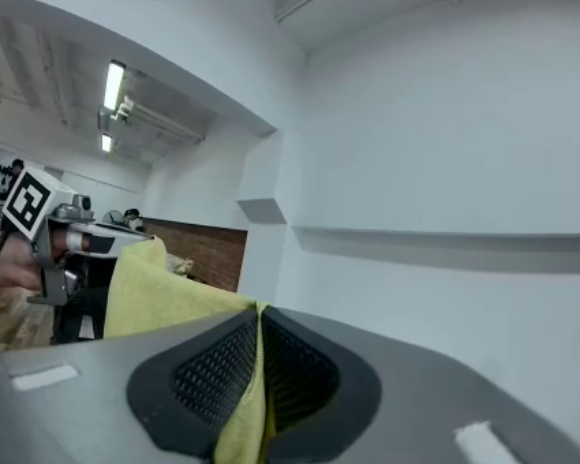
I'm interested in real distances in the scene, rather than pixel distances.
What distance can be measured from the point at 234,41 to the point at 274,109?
550mm

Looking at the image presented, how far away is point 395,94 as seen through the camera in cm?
97.6

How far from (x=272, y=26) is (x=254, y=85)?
712mm

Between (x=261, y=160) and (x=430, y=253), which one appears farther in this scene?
(x=261, y=160)

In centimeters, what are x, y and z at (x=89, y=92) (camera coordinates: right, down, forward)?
(-343.1, -235.7, 208.4)

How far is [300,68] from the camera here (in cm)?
149.1

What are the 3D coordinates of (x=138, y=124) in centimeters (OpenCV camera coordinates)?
(-251.4, -176.1, 261.6)

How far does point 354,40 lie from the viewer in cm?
120.0

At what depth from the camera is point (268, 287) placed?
52.60 inches

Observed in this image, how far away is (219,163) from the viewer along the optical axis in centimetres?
229.1

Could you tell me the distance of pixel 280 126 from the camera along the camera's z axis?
4.410 feet

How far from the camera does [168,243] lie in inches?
132.13

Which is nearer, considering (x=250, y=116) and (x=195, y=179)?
(x=250, y=116)

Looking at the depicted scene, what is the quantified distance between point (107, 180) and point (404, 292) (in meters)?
6.937

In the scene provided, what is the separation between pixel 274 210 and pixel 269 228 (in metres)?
0.171

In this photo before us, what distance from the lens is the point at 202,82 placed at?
906 millimetres

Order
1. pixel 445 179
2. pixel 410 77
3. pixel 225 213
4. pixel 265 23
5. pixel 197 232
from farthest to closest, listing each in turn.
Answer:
pixel 197 232 → pixel 225 213 → pixel 265 23 → pixel 410 77 → pixel 445 179

